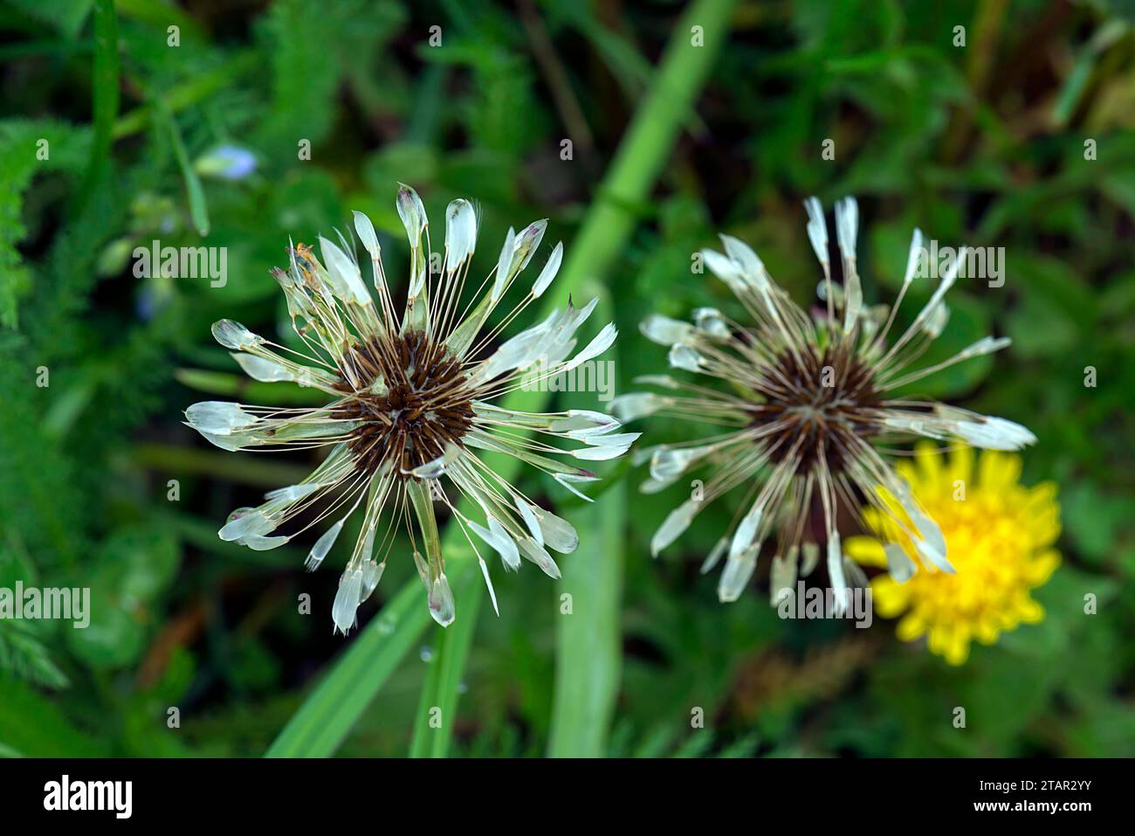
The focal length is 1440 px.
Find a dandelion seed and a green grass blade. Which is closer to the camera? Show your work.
Dandelion seed: pixel (411, 407), depth ~ 13.8 cm
Green grass blade: pixel (589, 632), depth ~ 17.7 cm
Comparison: 13.8 < 17.7
Answer: dandelion seed
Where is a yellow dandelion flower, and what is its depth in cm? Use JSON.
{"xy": [976, 549], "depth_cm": 19.2}
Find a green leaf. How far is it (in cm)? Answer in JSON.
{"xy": [446, 675], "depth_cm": 15.8}
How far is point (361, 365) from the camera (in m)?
0.14
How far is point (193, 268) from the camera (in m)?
0.18
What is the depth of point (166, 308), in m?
0.19
